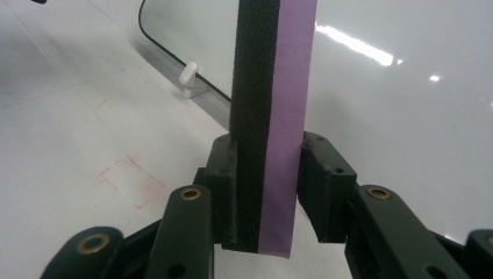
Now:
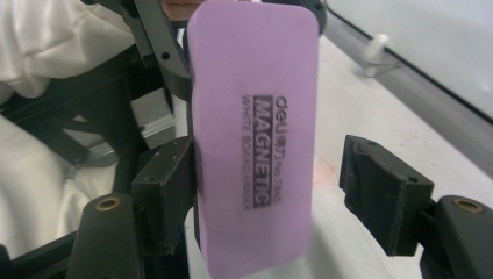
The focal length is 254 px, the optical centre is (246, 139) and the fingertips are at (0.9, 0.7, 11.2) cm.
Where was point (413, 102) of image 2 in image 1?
[222, 120]
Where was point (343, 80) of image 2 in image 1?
[165, 101]
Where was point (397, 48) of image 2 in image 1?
[205, 75]
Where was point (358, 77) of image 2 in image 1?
[178, 98]
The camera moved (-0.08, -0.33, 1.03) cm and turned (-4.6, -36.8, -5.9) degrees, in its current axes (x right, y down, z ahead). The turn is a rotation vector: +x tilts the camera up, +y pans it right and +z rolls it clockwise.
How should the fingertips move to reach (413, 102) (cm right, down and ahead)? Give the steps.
In image 1: (222, 120)
Lens distortion: small
Corrected for the turn = (222, 120) rotated by (4.6, 36.8, 5.9) degrees = (406, 100)
Disparity in x = 406 - 413 = -7 px, too small to triangulate
Depth ≈ 19.2 cm
Right of the camera ≈ 12.8 cm
Down from the camera ≈ -2.8 cm
Offset = (right, down, depth) - fingertips = (12.8, -2.8, 19.2) - (0.9, 0.7, 11.2) = (11.9, -3.5, 8.0) cm
Between the fingers? no
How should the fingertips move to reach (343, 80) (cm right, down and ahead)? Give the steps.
In image 1: (165, 101)
Lens distortion: small
Corrected for the turn = (165, 101) rotated by (4.6, 36.8, 5.9) degrees = (340, 79)
Disparity in x = 340 - 343 = -3 px, too small to triangulate
Depth ≈ 23.1 cm
Right of the camera = (x - centre x) × depth / focal length = (343 - 246) × 23.1 / 254 = 8.8 cm
Down from the camera = (y - centre y) × depth / focal length = (80 - 139) × 23.1 / 254 = -5.4 cm
Offset = (right, down, depth) - fingertips = (8.8, -5.4, 23.1) - (0.9, 0.7, 11.2) = (7.9, -6.1, 11.9) cm
Between the fingers? no
